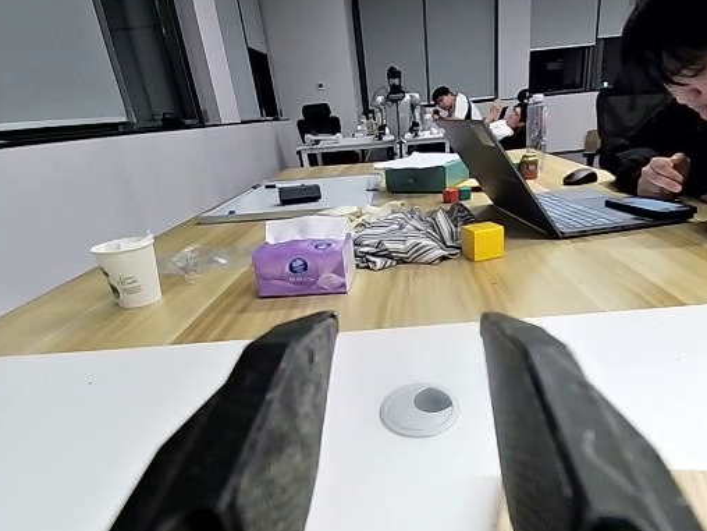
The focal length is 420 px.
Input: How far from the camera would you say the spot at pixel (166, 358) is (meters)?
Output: 0.412 meters.
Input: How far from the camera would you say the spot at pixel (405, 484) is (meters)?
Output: 0.240 meters.
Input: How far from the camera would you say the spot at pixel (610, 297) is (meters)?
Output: 0.430 meters.
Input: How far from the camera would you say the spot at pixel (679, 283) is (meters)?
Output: 0.437 meters.
